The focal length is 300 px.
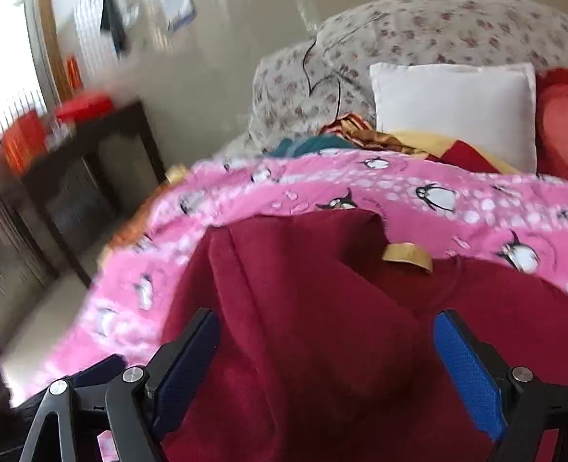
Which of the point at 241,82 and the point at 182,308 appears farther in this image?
the point at 241,82

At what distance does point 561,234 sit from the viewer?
21.1 centimetres

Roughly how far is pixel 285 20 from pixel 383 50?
51.5cm

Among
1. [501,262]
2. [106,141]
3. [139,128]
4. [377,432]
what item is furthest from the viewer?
[106,141]

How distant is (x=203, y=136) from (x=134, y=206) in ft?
3.347

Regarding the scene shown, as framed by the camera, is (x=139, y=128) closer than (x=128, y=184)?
Yes

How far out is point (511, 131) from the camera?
0.456 metres

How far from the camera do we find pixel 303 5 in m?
0.860

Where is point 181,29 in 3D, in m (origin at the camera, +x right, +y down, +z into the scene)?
(-0.517, -0.937, 1.106)

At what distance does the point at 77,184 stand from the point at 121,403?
2.494m

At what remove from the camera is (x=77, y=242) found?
1970 mm

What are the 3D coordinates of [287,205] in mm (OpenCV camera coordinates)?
(3, -28, 319)

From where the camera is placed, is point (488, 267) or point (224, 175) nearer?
point (488, 267)

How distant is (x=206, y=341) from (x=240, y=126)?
4.359 ft

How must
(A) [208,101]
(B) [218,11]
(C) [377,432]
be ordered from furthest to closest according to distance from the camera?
(A) [208,101] → (B) [218,11] → (C) [377,432]

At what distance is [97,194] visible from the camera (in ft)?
6.869

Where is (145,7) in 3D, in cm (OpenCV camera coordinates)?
(-75.8, -112.8, 108.2)

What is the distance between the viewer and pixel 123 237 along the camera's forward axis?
586mm

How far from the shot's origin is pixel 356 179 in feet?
1.103

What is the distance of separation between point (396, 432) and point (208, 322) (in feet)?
0.426

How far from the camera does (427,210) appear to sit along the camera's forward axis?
11.68 inches

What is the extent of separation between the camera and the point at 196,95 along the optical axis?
130.3 centimetres

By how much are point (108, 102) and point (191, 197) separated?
159.8 centimetres
